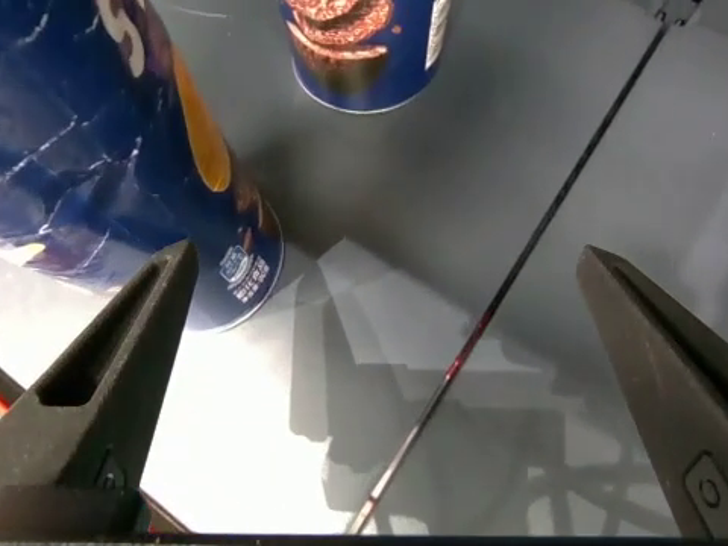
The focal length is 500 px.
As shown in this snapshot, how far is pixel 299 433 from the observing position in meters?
0.183

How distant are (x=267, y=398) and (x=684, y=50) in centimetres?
24.5

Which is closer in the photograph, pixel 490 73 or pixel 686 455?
pixel 686 455

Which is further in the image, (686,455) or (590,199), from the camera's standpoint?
(590,199)

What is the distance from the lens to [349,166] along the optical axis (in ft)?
0.726

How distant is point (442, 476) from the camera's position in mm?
176

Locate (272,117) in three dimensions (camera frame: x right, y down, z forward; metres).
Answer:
(-0.043, -0.073, 0.232)

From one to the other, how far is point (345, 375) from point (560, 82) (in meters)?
0.166

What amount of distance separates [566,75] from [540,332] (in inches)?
4.93

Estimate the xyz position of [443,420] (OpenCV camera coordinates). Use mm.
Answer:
(29, 54, 183)

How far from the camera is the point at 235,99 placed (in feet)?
0.776

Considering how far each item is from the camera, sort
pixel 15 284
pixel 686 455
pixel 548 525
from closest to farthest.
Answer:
pixel 686 455 → pixel 548 525 → pixel 15 284

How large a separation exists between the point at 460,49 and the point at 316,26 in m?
0.090

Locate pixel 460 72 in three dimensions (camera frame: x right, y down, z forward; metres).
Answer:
(0.046, -0.095, 0.236)

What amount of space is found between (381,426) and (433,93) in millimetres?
151

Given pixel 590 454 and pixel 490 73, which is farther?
pixel 490 73

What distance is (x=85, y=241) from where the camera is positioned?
110mm

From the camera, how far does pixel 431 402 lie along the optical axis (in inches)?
7.30

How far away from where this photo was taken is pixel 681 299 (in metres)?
0.196

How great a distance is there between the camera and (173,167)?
0.115m

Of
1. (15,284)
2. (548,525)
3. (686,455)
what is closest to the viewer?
(686,455)

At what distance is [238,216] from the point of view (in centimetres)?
15.6
